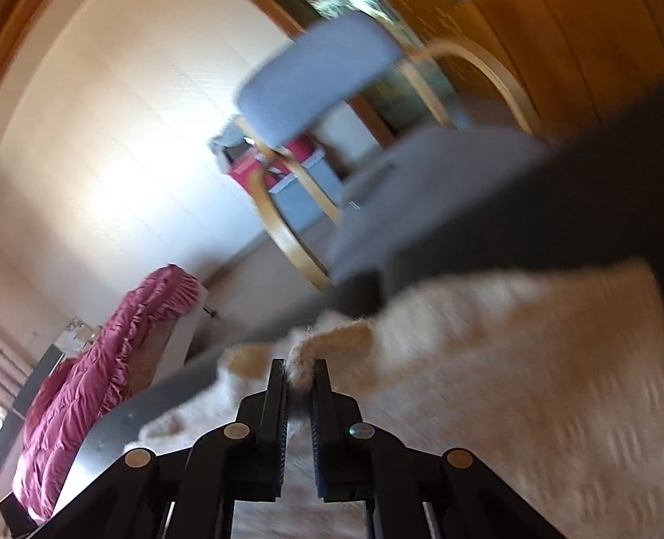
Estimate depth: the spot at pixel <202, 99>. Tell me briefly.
The camera sees the spot at pixel <202, 99> at a depth of 2014 mm.

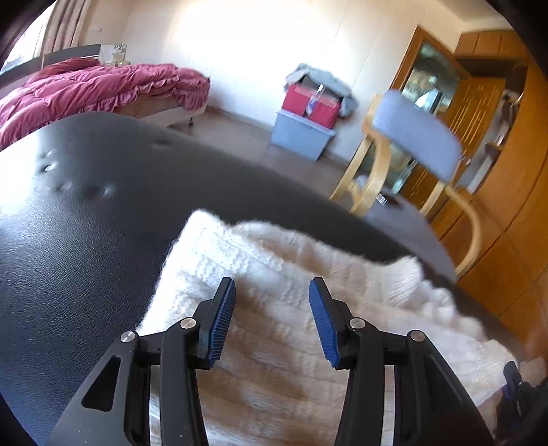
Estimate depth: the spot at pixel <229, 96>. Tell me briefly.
The camera sees the spot at pixel <229, 96> at a depth of 2045 mm.

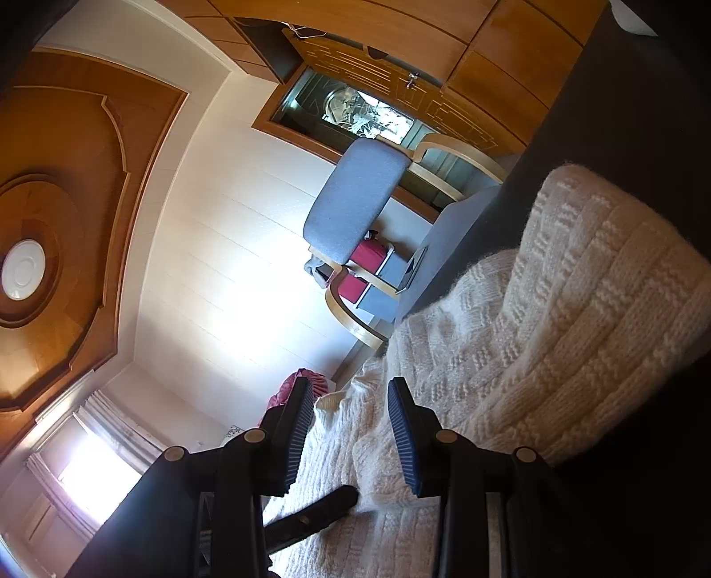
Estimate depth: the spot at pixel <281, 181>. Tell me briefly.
The camera sees the spot at pixel <281, 181> at a depth of 2301 mm.

